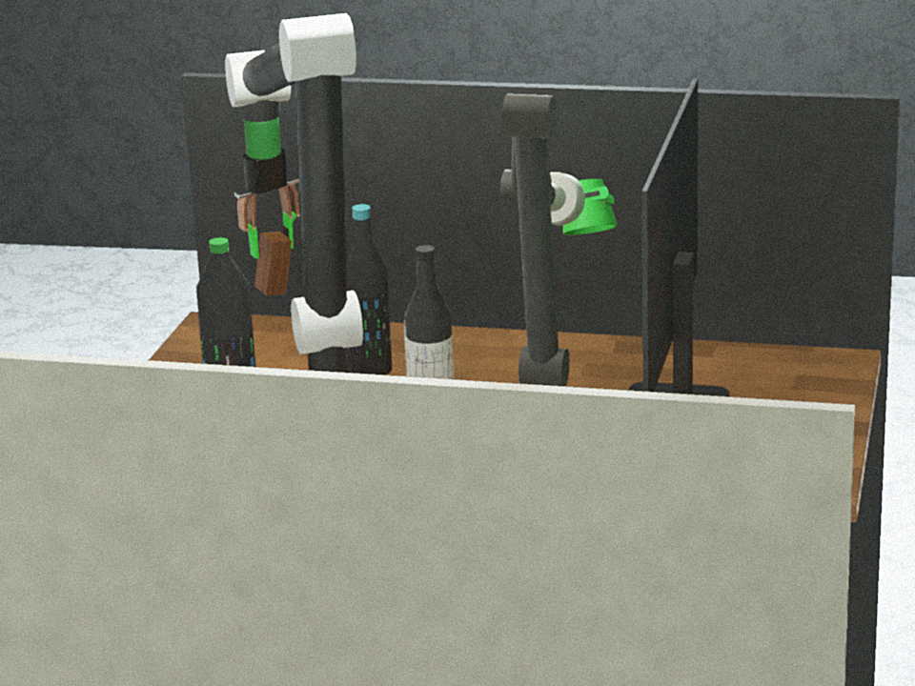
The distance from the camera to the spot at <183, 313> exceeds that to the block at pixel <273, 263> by 8.4 feet.
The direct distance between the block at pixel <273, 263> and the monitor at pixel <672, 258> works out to 2.8 feet.
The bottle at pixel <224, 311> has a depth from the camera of 12.0 feet.
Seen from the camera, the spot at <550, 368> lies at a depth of 11.5 feet.
